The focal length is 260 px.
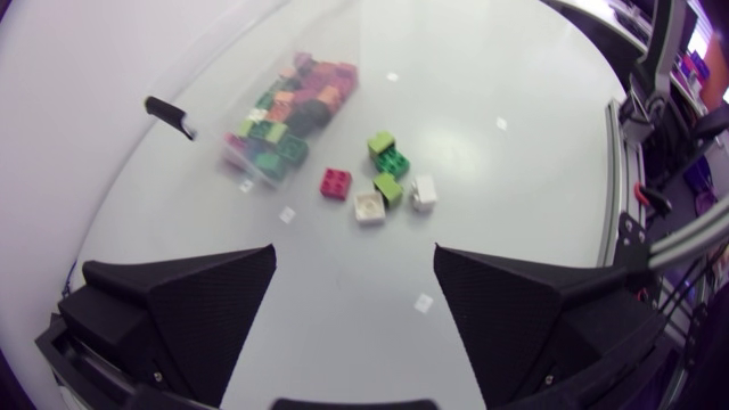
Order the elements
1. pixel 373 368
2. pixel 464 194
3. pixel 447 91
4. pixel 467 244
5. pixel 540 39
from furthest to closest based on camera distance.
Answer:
pixel 540 39 > pixel 447 91 > pixel 464 194 > pixel 467 244 > pixel 373 368

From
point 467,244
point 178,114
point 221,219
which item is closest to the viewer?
point 178,114

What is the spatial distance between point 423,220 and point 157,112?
0.319 metres

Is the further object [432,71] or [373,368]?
[432,71]

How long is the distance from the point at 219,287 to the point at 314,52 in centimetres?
26.2

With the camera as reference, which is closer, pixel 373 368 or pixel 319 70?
pixel 373 368

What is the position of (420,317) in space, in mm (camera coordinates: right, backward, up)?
(74, -252, -145)

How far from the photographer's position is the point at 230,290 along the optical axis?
68mm

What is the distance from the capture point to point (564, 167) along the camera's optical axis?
0.975ft

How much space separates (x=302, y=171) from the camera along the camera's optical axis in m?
0.352

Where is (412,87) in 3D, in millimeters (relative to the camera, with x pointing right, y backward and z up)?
(97, -395, 162)

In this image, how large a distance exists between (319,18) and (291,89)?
80 mm

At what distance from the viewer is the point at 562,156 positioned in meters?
0.306

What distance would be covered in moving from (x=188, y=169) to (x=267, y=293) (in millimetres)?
268

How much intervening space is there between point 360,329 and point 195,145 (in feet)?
1.360

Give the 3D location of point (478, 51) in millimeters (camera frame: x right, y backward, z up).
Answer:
(250, -423, 268)

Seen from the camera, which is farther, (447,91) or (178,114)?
(447,91)

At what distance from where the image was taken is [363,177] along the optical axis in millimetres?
336

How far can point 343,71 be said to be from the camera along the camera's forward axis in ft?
1.102

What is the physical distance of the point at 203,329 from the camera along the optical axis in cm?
5.2

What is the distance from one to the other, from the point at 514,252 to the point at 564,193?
13.0 cm

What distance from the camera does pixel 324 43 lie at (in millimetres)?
263

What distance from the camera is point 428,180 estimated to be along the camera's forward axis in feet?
0.944
